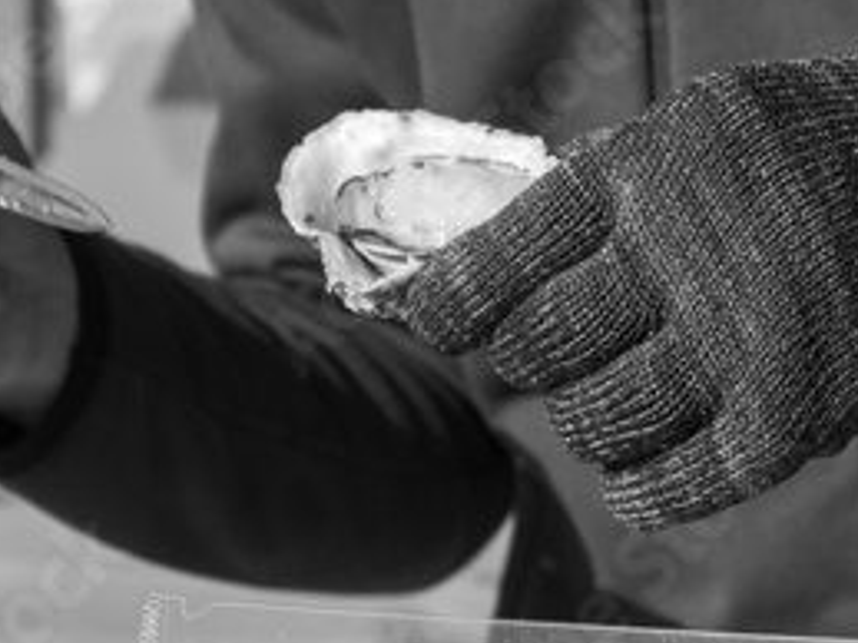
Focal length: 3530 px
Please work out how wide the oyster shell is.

About 2.4 inches across.

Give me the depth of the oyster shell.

I'd estimate 39.9 inches.

